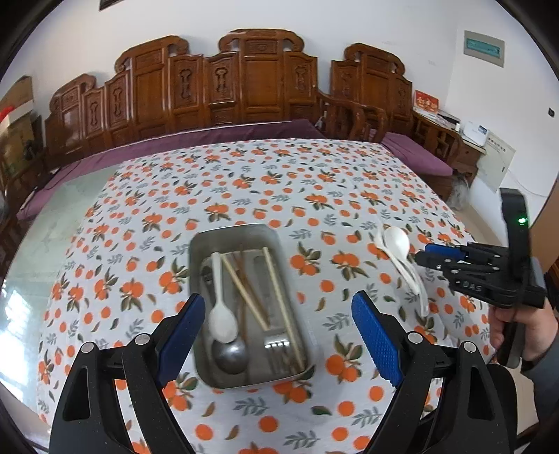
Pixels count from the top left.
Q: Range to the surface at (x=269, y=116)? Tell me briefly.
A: Close to 1.173 m.
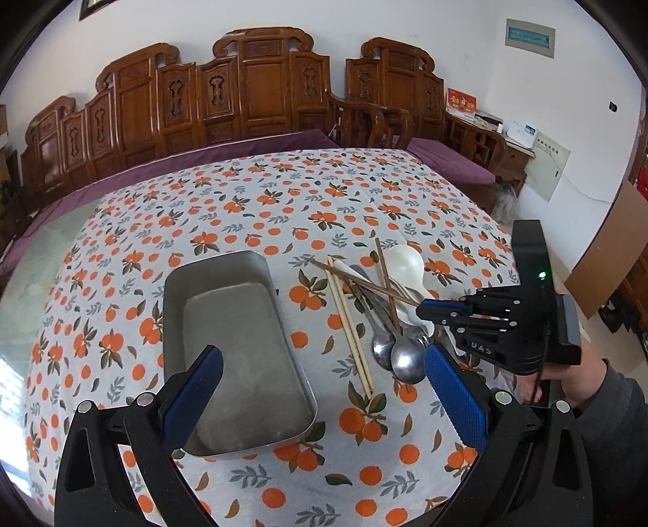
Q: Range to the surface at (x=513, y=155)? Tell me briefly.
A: Close to 1.124 m.
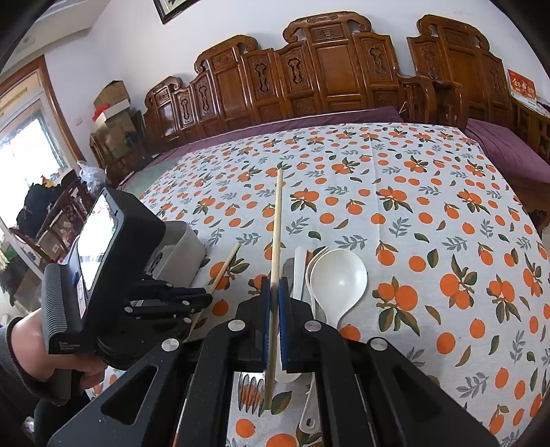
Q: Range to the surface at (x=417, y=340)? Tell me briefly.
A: Close to 0.137 m.
